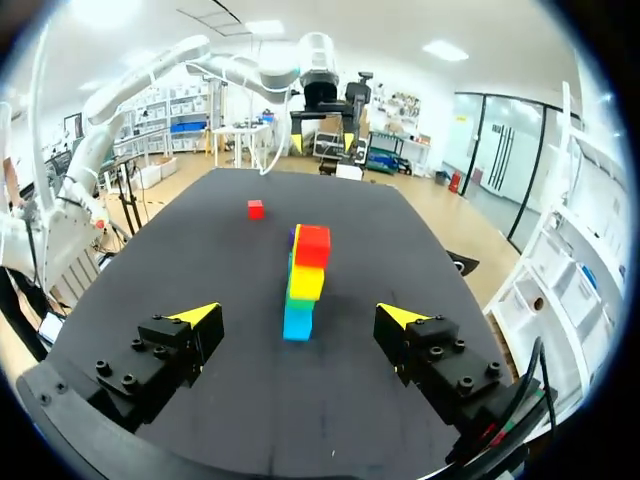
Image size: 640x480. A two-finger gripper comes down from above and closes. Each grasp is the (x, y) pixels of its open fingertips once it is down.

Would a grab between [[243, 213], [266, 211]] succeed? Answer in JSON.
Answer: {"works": true}

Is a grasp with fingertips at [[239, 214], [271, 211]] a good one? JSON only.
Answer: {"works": true}

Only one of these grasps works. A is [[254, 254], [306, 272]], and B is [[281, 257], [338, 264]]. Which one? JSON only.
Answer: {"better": "B", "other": "finger_hits_object"}

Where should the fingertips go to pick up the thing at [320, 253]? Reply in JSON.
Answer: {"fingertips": [[281, 264], [335, 274]]}

